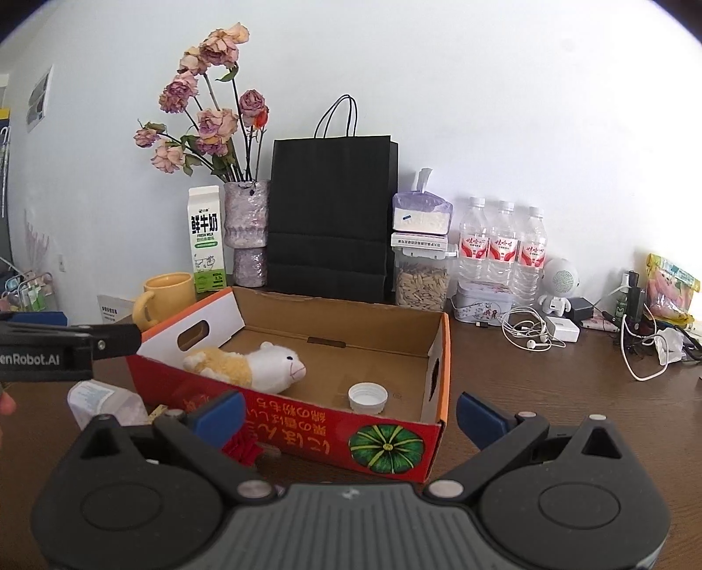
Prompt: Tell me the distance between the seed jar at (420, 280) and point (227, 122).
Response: Around 18.9 inches.

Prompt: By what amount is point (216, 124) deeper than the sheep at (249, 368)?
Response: Around 7.2 inches, I think.

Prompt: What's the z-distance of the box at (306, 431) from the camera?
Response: It's about 9.9 inches away.

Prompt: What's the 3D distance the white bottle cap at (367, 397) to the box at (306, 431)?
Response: That's roughly 3.9 inches.

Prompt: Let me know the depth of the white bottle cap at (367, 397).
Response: The depth is 13.2 inches.

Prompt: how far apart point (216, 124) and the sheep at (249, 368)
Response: About 18.6 inches.

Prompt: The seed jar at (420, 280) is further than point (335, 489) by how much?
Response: Close to 21.0 inches.

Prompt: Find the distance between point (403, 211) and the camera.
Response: That's 21.2 inches.

